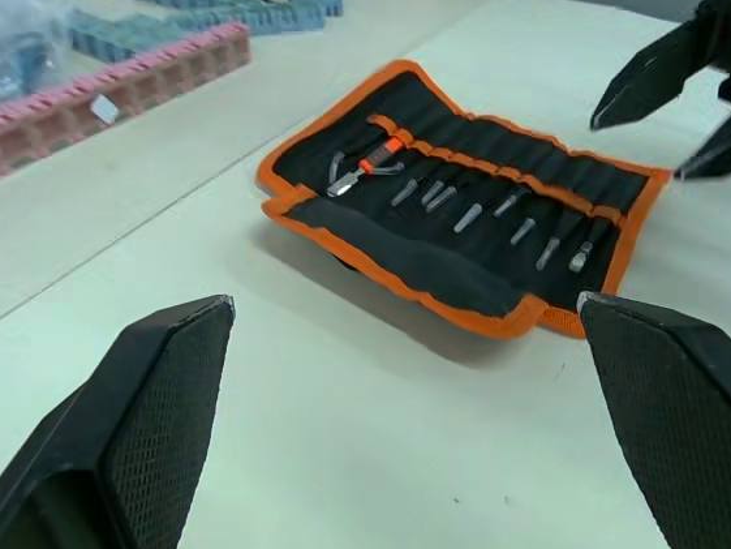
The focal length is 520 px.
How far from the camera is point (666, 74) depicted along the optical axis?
21.6 centimetres

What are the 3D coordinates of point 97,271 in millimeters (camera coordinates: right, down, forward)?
(-137, -1, 261)

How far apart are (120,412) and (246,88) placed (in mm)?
413

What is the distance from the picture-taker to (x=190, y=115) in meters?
0.392

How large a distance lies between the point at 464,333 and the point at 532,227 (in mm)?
85

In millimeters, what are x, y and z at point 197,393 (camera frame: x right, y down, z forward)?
(-27, 19, 83)

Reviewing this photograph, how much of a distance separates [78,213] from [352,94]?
0.197 m

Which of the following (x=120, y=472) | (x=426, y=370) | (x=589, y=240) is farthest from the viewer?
(x=589, y=240)

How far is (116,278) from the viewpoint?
0.844 feet

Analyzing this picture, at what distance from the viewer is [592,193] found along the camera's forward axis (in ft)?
1.025

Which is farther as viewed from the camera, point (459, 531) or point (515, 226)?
point (515, 226)

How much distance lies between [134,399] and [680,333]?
0.075 metres

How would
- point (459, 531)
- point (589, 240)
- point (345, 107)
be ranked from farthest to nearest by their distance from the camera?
point (345, 107)
point (589, 240)
point (459, 531)

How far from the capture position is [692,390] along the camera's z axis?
69mm

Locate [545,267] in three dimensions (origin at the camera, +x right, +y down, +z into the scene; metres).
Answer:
(0.092, -0.003, 0.261)

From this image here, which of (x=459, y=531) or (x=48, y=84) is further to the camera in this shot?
(x=48, y=84)

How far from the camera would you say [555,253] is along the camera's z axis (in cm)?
27.1

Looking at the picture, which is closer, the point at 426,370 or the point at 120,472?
the point at 120,472

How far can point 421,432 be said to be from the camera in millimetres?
198

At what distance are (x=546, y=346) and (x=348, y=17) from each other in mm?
477

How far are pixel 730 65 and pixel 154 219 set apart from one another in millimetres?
295

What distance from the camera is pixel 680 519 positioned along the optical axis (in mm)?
72

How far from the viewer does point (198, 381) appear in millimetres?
83
